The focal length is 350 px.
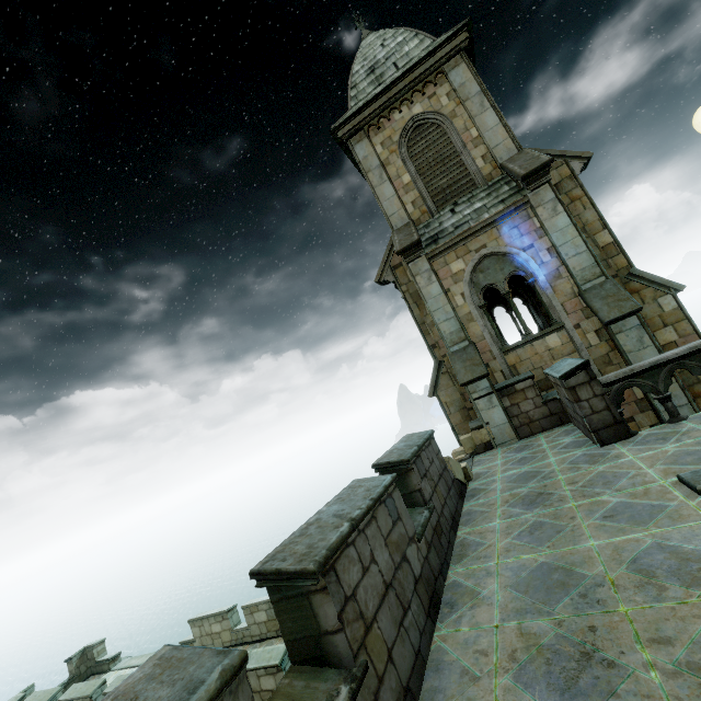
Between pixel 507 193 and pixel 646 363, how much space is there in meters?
6.77

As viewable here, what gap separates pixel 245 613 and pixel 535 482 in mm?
13545

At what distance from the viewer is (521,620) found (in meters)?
3.62

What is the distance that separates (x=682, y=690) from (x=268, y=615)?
49.5 feet

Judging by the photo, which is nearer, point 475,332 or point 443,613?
point 443,613

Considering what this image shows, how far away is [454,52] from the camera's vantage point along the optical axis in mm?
12359

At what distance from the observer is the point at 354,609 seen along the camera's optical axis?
302 cm

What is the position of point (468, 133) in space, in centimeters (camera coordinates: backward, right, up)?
(-1232, 414, 764)

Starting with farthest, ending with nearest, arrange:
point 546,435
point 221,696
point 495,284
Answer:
point 495,284 → point 546,435 → point 221,696

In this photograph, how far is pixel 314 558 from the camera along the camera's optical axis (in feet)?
9.66

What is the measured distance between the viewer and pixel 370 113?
13.5 meters

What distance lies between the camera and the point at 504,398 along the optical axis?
34.9 feet

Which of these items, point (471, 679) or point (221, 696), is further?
point (471, 679)

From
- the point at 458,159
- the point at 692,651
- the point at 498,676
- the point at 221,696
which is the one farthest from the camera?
the point at 458,159

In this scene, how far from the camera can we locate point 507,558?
4.81 metres

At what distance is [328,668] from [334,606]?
486 millimetres

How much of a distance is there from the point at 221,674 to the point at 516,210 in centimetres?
1236

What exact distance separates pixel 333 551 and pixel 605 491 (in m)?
4.74

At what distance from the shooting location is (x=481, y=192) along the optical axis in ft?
39.2

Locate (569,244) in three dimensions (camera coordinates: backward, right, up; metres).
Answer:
(-10.41, 6.49, 3.14)

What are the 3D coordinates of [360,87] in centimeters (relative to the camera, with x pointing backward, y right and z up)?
(-1459, 43, 1097)

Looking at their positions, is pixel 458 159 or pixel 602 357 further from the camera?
pixel 458 159

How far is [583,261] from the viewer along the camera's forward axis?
10.3 metres
